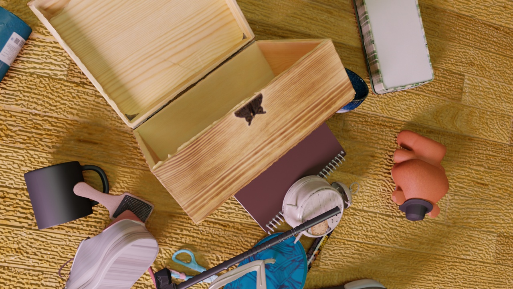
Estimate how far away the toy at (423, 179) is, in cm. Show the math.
Opposite edges: (403, 130), (403, 211)
Real size across the view: about 15.1 cm
Apparent size = 211 - 130 = 81 px
Focal length: about 370 px
Distance from the camera = focal length * real size / apparent size = 370 * 15.1 / 81 = 69.0 cm
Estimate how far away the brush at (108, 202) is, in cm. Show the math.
Opposite edges: (73, 190), (153, 209)
Real size across the view: about 13.2 cm
Apparent size = sqrt((153 - 73)^2 + (209 - 190)^2) = 82 px
Distance from the camera = focal length * real size / apparent size = 370 * 13.2 / 82 = 59.6 cm
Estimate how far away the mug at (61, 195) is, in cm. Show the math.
Opposite edges: (31, 202), (108, 181)
Real size across the view: about 12.7 cm
Apparent size = sqrt((108 - 31)^2 + (202 - 181)^2) = 80 px
Distance from the camera = focal length * real size / apparent size = 370 * 12.7 / 80 = 58.7 cm
